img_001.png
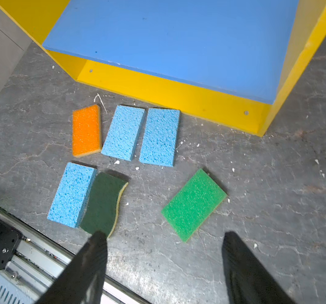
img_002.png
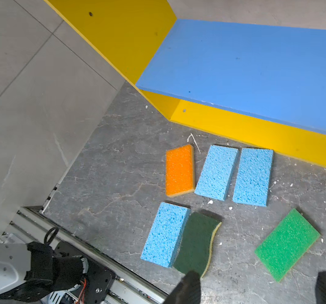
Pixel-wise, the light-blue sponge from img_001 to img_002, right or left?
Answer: Right
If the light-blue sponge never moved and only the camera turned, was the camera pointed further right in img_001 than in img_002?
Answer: Yes
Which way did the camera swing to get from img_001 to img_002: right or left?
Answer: Left
